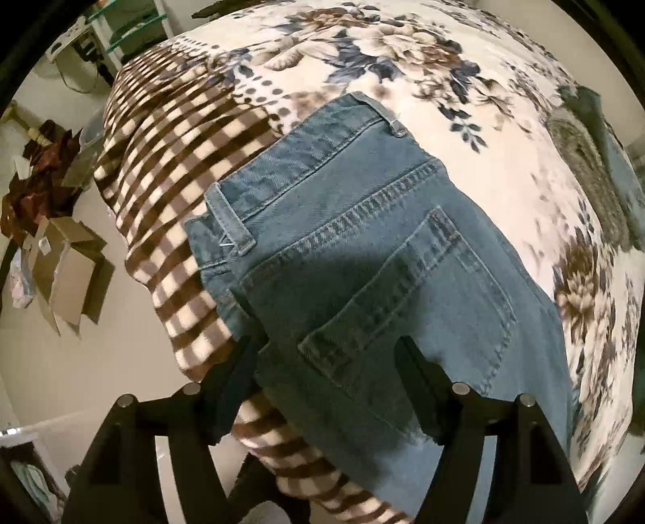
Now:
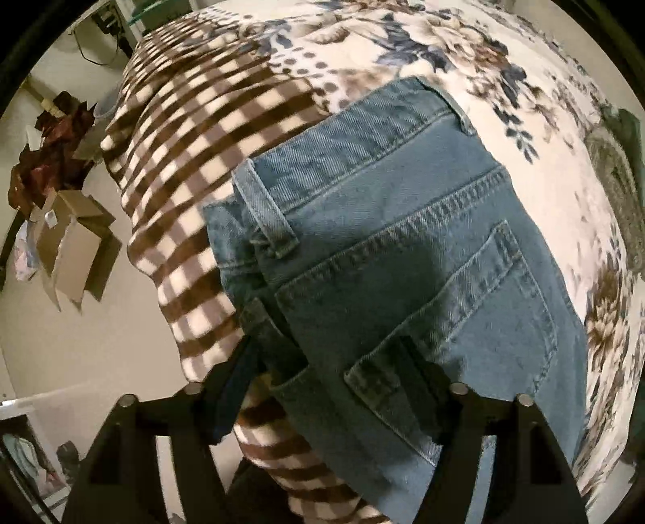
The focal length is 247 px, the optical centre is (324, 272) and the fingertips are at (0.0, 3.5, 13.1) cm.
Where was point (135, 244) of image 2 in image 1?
[131, 258]
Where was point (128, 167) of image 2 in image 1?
[120, 193]
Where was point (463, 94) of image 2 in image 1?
[408, 99]
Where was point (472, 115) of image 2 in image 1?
[415, 117]
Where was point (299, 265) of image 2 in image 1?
[257, 259]
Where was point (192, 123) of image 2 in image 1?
[172, 153]
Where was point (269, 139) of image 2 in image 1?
[234, 162]
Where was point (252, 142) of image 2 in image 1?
[221, 166]
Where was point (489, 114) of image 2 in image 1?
[434, 113]
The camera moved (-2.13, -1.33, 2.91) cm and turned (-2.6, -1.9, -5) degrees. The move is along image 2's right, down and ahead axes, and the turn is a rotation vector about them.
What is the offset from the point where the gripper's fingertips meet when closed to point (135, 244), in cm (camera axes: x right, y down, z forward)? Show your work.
Same point in image 1: (131, 258)
Lens distortion: too large to triangulate
Depth ≈ 13.6 cm
Right of the camera ≈ -13.4 cm
Down from the camera ≈ -2.0 cm
Offset = (right, down, depth) - fingertips = (-13.4, -2.0, 13.6) - (0.0, 3.5, 13.1) = (-13.4, -5.5, 0.5) cm
Would the fingertips close on that exact spot? no
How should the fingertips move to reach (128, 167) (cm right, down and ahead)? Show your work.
Same point in image 1: (120, 193)
Lens distortion: too large to triangulate
Depth ≈ 15.8 cm
Right of the camera ≈ -18.2 cm
Down from the camera ≈ -9.7 cm
Offset = (right, down, depth) - fingertips = (-18.2, -9.7, 15.8) - (0.0, 3.5, 13.1) = (-18.2, -13.2, 2.7) cm
Would the fingertips close on that exact spot? no
